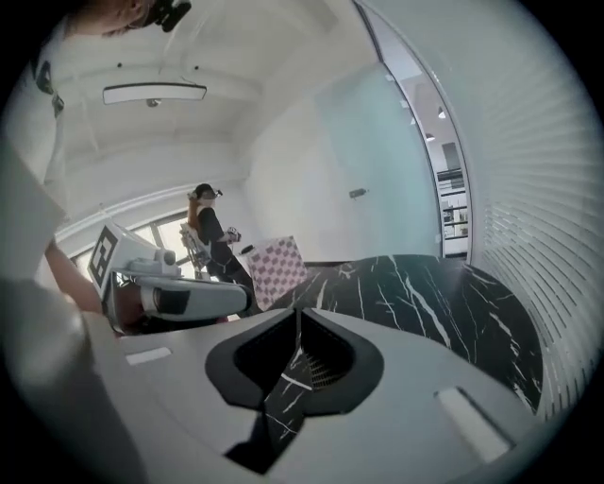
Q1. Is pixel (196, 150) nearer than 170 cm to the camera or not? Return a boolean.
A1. False

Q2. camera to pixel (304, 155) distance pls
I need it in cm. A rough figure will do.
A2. Pixel (304, 155) sits about 182 cm away.

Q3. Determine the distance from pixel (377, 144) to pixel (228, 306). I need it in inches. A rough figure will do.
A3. Looks like 71 in.

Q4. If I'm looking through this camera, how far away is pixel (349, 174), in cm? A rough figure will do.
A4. Roughly 156 cm.

